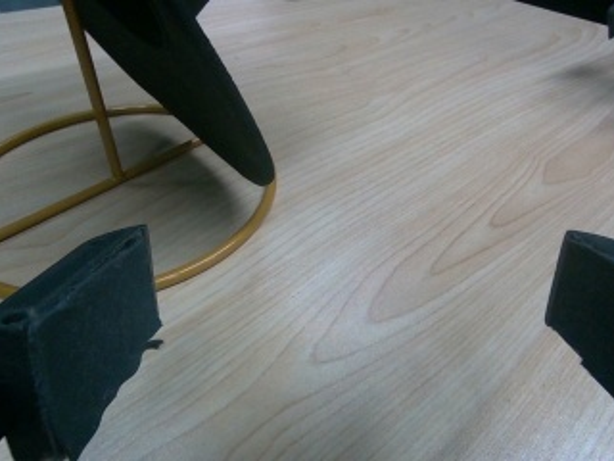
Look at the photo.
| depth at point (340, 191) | 222 millimetres. |
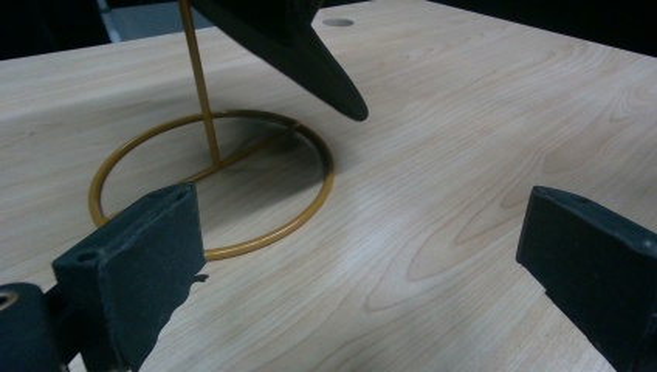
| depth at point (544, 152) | 261 millimetres. |
